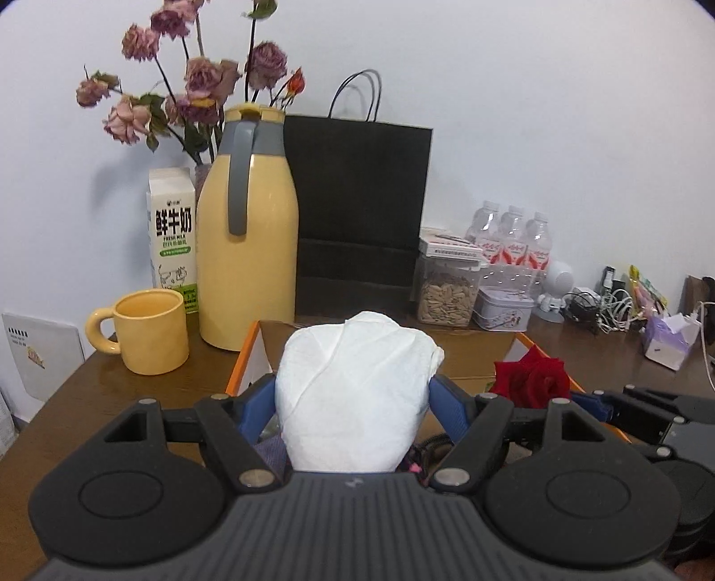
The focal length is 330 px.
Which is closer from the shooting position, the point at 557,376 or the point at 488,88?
the point at 557,376

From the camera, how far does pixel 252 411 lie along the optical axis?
11.3 centimetres

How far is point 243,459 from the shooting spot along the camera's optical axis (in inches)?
2.59

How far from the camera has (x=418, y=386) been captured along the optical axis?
0.13 m

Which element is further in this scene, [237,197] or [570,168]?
[570,168]

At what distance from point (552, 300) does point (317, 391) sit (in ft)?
2.32

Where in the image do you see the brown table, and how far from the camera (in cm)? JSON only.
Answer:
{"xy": [90, 393], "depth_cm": 28.0}

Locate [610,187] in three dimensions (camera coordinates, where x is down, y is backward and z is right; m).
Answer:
(-0.278, -0.617, 0.636)

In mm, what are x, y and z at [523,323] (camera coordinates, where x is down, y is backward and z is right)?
(47, -576, 320)

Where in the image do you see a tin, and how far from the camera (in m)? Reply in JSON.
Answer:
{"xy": [503, 309], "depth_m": 0.559}

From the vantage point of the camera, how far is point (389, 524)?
1.85 inches

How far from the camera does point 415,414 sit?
12.5cm

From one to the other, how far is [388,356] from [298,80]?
0.37m

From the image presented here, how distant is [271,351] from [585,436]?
0.34 metres

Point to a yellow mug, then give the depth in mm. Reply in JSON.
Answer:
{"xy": [148, 331], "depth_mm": 320}

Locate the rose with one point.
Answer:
(532, 380)

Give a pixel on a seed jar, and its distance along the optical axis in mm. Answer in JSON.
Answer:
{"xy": [447, 291], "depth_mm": 547}

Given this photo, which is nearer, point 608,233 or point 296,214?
point 296,214

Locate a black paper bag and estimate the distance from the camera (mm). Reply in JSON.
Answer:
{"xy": [358, 201], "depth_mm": 509}

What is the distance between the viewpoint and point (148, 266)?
0.63 metres

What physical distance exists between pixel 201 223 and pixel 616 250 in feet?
3.04

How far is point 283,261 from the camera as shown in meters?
0.41

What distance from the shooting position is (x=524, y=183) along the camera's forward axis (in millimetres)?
615
